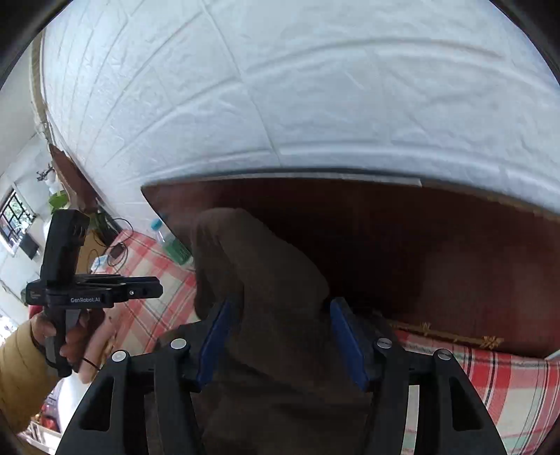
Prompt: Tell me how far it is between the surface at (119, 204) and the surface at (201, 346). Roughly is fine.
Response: 87 centimeters

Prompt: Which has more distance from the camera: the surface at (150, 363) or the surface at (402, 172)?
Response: The surface at (402, 172)

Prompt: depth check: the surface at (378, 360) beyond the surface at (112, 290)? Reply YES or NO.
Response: NO

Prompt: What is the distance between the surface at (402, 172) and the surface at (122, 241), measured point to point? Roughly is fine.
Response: 113 centimeters

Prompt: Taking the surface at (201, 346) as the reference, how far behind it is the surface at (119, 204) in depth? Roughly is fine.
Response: 61 centimeters

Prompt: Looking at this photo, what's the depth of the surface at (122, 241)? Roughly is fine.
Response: 87 centimeters

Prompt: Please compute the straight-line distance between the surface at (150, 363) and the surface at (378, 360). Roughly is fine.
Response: 9 centimeters

